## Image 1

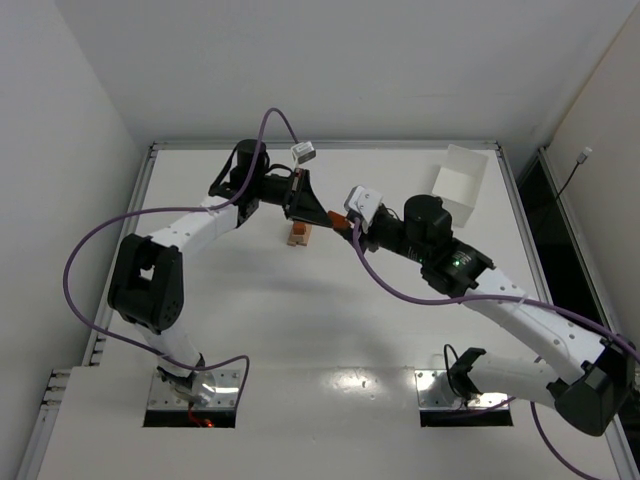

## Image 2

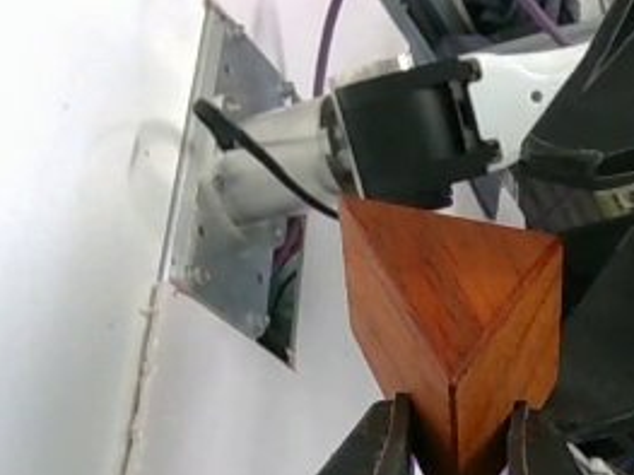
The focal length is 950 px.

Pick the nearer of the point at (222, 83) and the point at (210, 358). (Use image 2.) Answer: The point at (210, 358).
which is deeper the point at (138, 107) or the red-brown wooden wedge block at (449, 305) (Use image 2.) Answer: The point at (138, 107).
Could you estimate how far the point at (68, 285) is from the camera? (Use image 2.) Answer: 48.2 centimetres.
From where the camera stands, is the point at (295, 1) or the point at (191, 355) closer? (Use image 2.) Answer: The point at (191, 355).
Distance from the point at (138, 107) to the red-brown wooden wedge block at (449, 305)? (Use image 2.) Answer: 45.0 centimetres.
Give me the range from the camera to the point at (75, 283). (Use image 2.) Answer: 48.8 centimetres.
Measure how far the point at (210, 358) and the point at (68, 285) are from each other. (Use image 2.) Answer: 10.6 centimetres.
